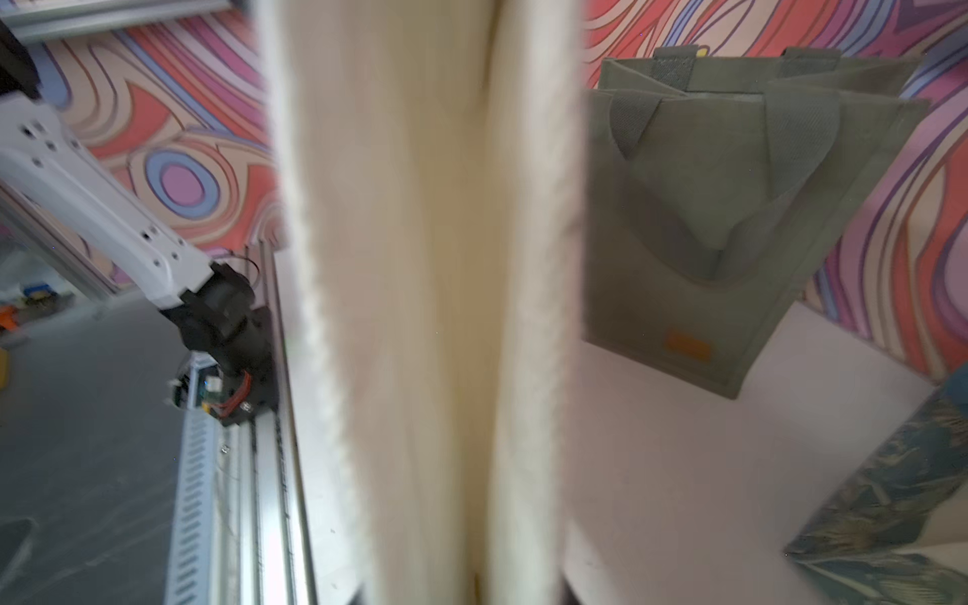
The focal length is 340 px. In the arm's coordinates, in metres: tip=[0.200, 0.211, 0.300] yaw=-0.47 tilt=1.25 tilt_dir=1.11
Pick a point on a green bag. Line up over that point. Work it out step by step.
Green bag: pixel (741, 154)
Where the gripper would land: below the picture
Gap right in the picture ≈ 0.234 m
Gap up in the picture ≈ 0.263 m
Picture right, in the arm's axes = (cos(yaw), sin(yaw)) = (cos(-0.47), sin(-0.47)) = (0.892, -0.453)
Picture up, in the arm's axes = (-sin(yaw), cos(yaw)) = (0.453, 0.892)
Move = gap right × picture right + gap up × picture up = 0.234 × (0.892, -0.453) + 0.263 × (0.453, 0.892) = (0.328, 0.129) m
Goal = tip + move = (0.200, 0.211) + (0.328, 0.129) = (0.528, 0.340) m
Length of the move = √(0.328² + 0.129²) = 0.352 m
Already lined up (within 0.02 m)? 0.352 ≥ 0.02, so no
